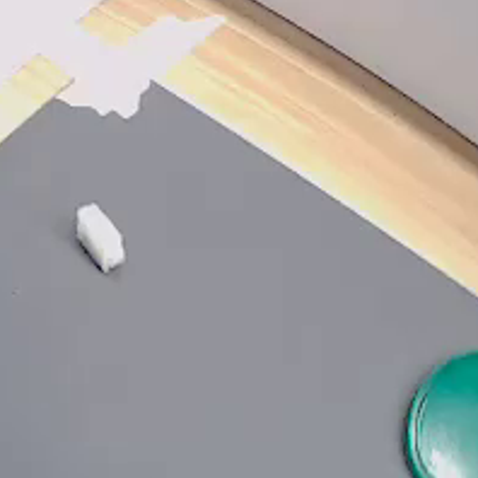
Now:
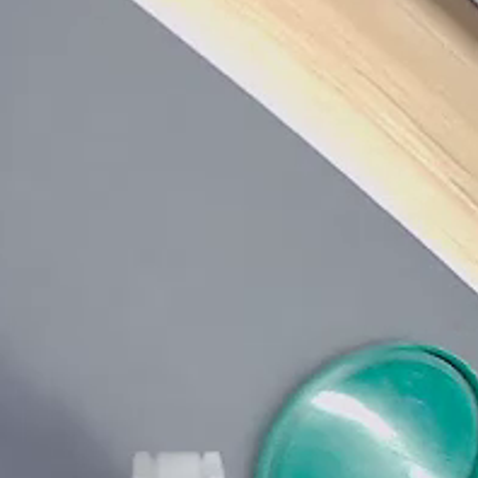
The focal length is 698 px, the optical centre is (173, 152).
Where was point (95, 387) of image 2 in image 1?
[296, 397]
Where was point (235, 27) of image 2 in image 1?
[350, 184]
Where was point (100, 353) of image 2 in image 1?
[297, 375]
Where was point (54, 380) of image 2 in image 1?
[269, 395]
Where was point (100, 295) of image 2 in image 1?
[293, 341]
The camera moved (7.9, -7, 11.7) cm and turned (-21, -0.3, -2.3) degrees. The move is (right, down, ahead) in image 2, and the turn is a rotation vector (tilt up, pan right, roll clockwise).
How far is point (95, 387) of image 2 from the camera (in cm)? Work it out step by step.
Match in image 1: (296, 397)
Lens distortion: too large to triangulate
Depth ≈ 19.7 cm
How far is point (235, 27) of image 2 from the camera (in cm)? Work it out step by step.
Match in image 1: (350, 184)
Lens distortion: too large to triangulate
Depth ≈ 23.4 cm
